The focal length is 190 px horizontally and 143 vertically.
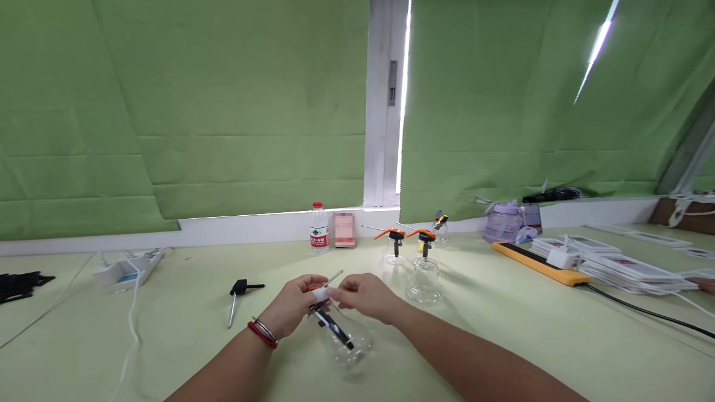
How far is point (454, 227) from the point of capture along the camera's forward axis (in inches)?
34.02

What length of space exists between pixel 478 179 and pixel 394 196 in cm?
33.2

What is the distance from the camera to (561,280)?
0.537 meters

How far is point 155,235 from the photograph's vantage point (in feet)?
2.152

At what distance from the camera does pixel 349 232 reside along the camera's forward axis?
0.701 meters

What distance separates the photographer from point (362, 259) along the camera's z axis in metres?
0.615

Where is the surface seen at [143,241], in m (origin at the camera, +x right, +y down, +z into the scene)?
(-0.814, 0.204, 0.653)

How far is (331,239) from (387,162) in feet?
1.485

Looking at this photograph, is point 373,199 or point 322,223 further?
point 373,199

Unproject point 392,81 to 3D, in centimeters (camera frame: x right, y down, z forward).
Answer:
(12.0, -55.5, 68.7)

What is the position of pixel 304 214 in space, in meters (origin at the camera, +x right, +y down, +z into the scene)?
(-0.172, 0.060, 0.611)

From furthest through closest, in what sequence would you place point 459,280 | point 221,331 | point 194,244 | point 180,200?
point 194,244
point 180,200
point 459,280
point 221,331

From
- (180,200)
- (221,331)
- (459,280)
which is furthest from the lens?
(180,200)

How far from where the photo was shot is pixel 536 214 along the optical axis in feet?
2.943

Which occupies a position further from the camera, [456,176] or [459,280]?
[456,176]

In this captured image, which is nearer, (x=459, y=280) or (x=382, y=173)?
(x=459, y=280)

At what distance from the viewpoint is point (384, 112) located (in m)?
0.711

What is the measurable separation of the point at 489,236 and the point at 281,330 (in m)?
0.781

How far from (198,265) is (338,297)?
0.522m

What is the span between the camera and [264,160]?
22.92 inches

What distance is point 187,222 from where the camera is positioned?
0.648 meters

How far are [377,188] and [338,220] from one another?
0.808 ft

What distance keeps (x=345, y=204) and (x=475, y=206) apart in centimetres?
54.0
